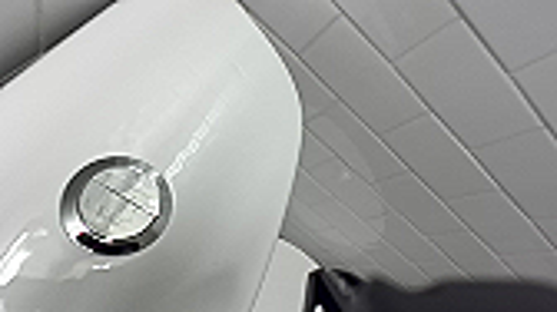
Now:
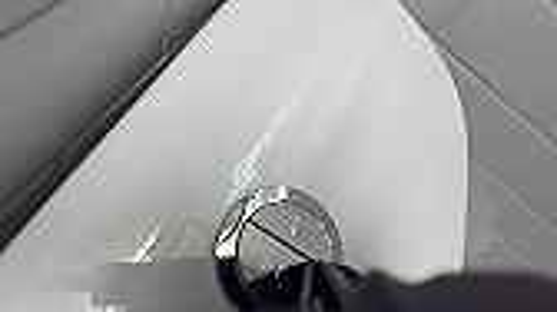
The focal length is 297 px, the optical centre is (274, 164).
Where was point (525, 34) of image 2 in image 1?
[350, 61]
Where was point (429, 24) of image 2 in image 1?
[287, 43]
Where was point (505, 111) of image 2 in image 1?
[344, 119]
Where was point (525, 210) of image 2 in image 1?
[366, 199]
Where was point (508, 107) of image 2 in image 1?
[346, 116]
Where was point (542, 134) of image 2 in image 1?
[368, 138]
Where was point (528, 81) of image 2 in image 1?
[356, 97]
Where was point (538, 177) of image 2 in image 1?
[371, 172]
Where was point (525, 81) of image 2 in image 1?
[354, 96]
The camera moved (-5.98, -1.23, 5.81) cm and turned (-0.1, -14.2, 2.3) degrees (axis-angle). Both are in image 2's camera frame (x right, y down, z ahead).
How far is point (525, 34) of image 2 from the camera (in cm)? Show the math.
Same point in image 1: (350, 61)
Lens distortion: small
Without the rotation = (350, 61) rotated by (0.1, 14.2, -2.3) degrees = (431, 45)
Shift in x = 431 - 525 = -94 px
Pixels from centre = 431 - 274 = 157 px
Depth = (focal length * move right - pixels from centre * move ahead) / shift = (297 * (-5.98) - 157 * 5.81) / (-94) = (-1776.06 - 912.17) / (-94) = -2688.23 / (-94) = 28.6 cm
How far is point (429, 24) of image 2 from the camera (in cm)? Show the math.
Same point in image 1: (287, 43)
Lens distortion: small
Without the rotation = (287, 43) rotated by (0.1, 14.2, -2.3) degrees = (358, 35)
Shift in x = 358 - 429 = -71 px
Pixels from centre = 358 - 274 = 84 px
Depth = (focal length * move right - pixels from centre * move ahead) / shift = (297 * (-5.98) - 84 * 5.81) / (-71) = (-1776.06 - 488.04) / (-71) = -2264.1 / (-71) = 31.9 cm
